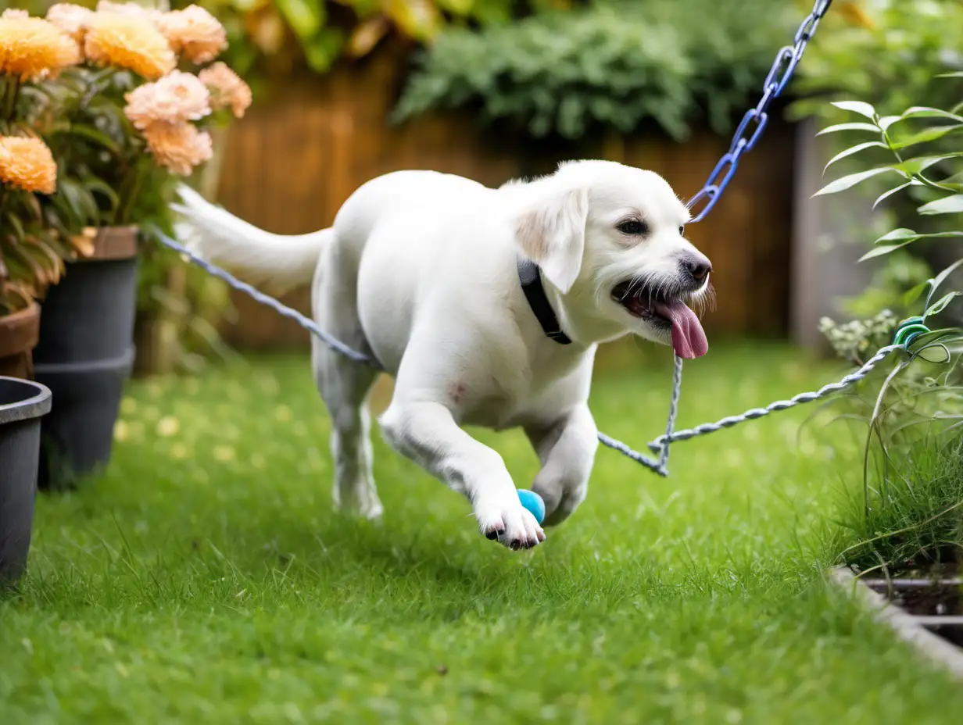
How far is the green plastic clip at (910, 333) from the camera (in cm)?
297.9
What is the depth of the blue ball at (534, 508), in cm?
290.4
